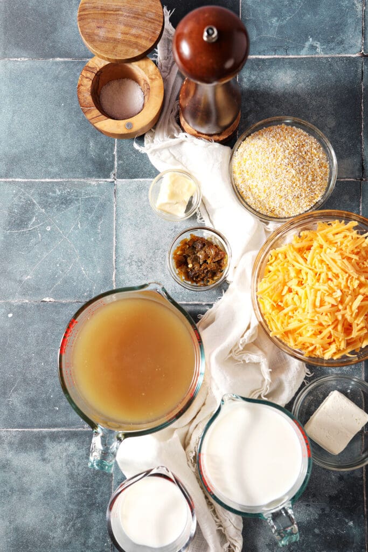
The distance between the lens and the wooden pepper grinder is 26.9 inches.
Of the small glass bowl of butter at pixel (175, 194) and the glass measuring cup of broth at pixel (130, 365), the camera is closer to the glass measuring cup of broth.
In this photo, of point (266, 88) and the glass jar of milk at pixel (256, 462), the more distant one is point (266, 88).
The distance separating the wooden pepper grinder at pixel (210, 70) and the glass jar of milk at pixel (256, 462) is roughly 16.0 inches.
